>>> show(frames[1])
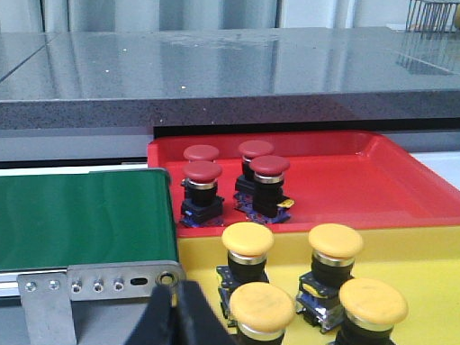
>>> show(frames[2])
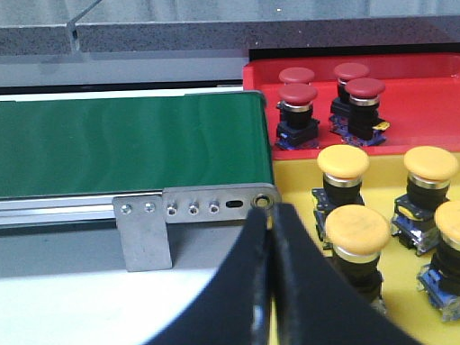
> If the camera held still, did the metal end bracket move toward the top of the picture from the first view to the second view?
Yes
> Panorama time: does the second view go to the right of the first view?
No
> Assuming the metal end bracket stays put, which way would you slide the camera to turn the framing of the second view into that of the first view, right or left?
Right
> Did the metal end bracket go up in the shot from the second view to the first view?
No
